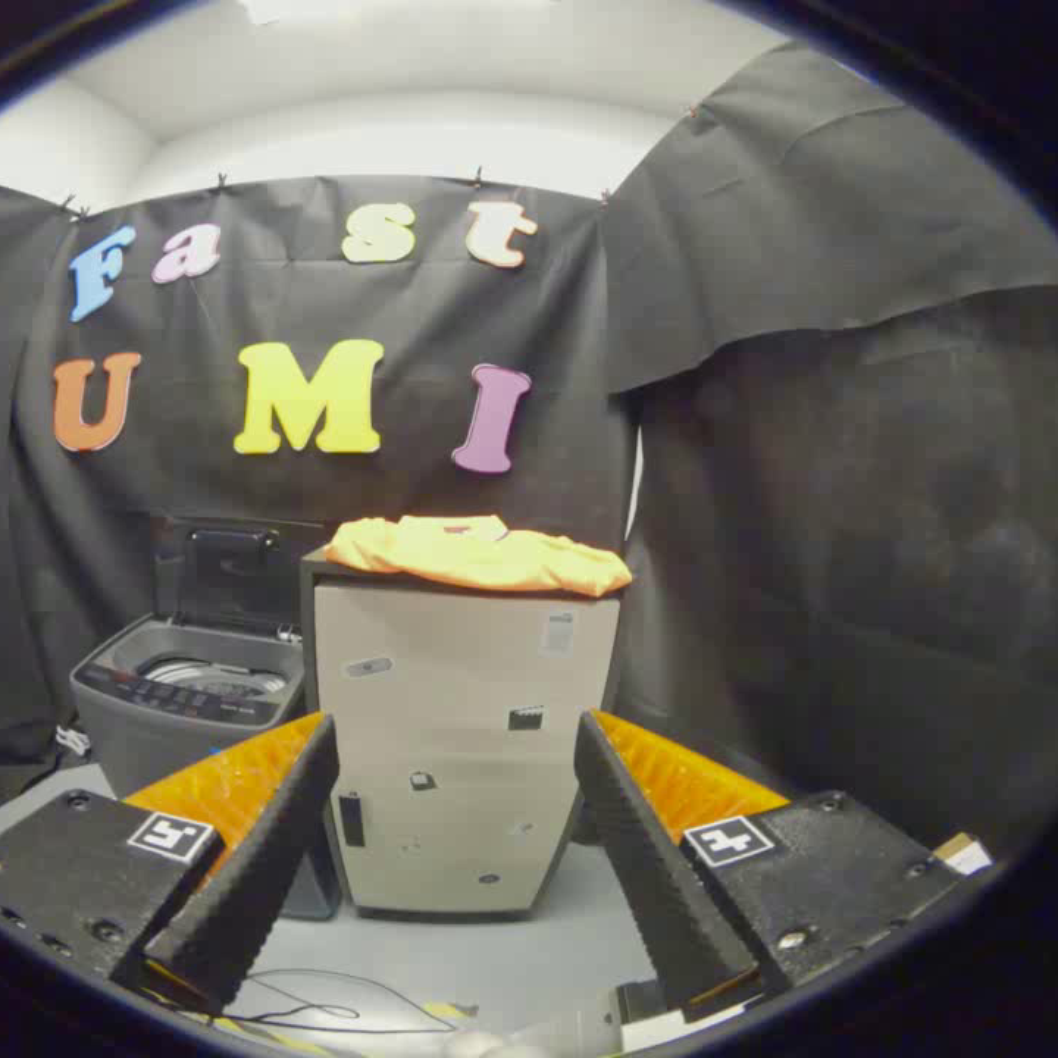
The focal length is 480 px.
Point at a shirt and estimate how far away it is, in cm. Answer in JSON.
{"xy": [478, 556], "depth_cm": 55.1}
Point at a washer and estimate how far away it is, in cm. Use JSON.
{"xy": [184, 720], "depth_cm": 46.4}
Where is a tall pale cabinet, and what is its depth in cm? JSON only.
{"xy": [463, 750], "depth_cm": 55.4}
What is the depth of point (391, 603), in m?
0.51
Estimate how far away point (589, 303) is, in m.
1.06
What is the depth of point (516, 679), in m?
0.54
